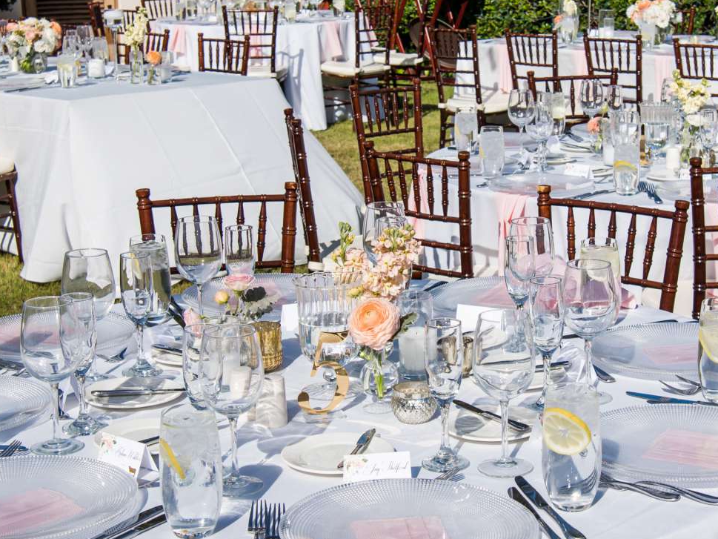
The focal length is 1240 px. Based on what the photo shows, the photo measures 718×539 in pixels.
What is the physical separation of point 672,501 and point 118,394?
120 centimetres

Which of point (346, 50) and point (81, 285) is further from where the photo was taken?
point (346, 50)

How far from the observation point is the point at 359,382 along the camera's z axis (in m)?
2.74

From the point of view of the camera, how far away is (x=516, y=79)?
9.31 metres

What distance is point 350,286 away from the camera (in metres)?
2.59

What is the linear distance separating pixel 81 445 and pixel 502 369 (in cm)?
87

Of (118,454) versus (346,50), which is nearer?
(118,454)

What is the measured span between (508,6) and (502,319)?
11.8 m

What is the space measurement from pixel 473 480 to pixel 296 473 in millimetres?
331

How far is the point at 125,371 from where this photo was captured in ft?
9.40

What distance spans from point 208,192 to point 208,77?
952 millimetres

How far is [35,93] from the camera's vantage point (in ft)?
23.3

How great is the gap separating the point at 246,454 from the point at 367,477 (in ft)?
0.91

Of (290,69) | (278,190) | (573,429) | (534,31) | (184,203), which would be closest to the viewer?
(573,429)

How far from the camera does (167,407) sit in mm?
2646

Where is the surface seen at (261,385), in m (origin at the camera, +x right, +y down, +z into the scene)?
(-0.19, 0.23, 2.54)

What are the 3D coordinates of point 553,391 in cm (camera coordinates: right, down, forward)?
(35, 22, 221)

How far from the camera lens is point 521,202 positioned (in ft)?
15.6

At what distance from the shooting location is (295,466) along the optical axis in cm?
233

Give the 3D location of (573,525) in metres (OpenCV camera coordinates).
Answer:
(0.36, 0.43, 2.07)

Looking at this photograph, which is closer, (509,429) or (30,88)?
(509,429)

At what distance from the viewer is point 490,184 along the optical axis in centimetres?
494

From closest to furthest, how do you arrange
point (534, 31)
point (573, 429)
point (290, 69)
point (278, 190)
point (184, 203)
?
point (573, 429), point (184, 203), point (278, 190), point (290, 69), point (534, 31)
